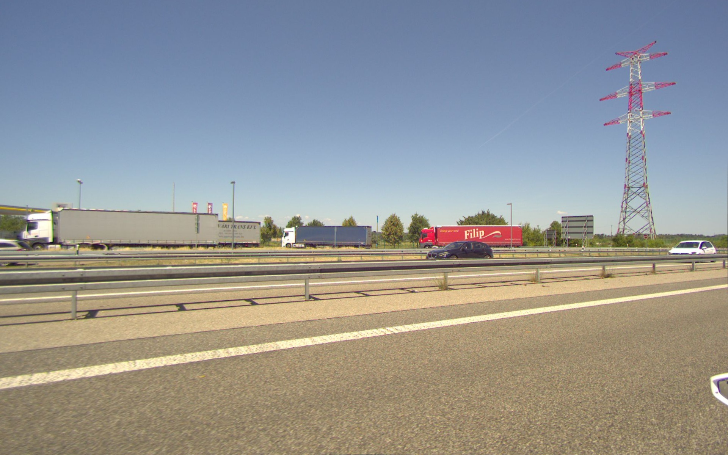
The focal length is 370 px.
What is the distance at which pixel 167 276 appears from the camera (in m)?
6.45

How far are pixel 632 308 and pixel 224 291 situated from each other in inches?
342

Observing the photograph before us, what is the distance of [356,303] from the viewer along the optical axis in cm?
729

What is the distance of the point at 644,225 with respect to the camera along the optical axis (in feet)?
207

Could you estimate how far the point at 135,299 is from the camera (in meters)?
7.59

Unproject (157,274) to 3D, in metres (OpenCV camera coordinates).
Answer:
(-3.58, 0.73, 6.37)

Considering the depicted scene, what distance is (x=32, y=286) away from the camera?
18.1 feet

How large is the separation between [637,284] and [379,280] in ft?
25.1

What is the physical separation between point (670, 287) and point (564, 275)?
3.10 meters

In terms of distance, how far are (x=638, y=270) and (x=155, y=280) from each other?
57.8ft

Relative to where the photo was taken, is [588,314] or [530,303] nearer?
[588,314]

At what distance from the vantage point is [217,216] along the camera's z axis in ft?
131

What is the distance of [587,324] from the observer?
6134 mm

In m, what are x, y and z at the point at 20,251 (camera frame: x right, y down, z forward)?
(-19.27, 1.12, 20.77)

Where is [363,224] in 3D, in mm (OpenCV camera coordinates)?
(-499, -978, 63631)

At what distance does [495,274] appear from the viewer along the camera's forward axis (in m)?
13.5

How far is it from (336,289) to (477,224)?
55.7 meters

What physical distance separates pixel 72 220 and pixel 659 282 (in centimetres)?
4314

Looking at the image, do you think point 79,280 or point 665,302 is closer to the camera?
point 79,280

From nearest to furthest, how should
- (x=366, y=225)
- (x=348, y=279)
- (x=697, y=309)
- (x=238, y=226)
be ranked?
(x=697, y=309)
(x=348, y=279)
(x=238, y=226)
(x=366, y=225)

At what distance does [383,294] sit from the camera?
27.8 ft

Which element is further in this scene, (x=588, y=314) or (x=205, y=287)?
(x=205, y=287)

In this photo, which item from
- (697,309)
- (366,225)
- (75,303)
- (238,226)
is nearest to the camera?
(75,303)
